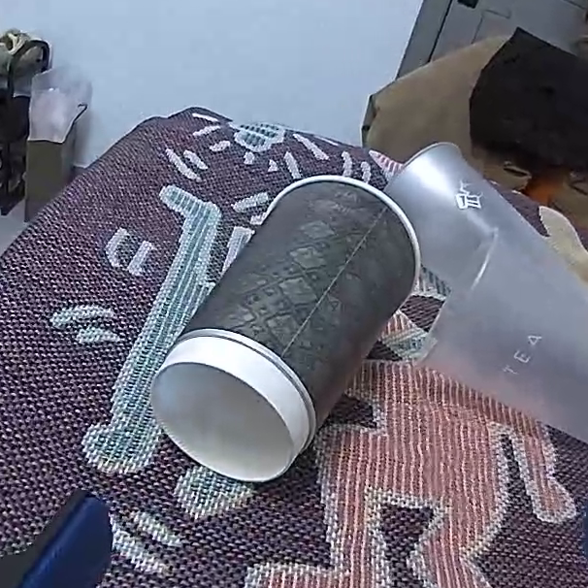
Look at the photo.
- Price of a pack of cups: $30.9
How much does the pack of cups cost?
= $30.9
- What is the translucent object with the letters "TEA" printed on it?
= It is a frosted plastic cup.
- I want to know how far the dark patterned cup near column 292, row 326 is from the camera. Measure in m. Number only.
= 0.225
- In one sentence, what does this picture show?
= Several empty-looking cups, some dark and some frosted, lie on a woven cloth decorated with colourful figures, with a pale wall behind.
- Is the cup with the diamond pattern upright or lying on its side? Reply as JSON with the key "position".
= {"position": "lying on its side"}
- Can I get the width of the dark patterned cup near column 292, row 326? Measure in m. Number only.
= 0.068
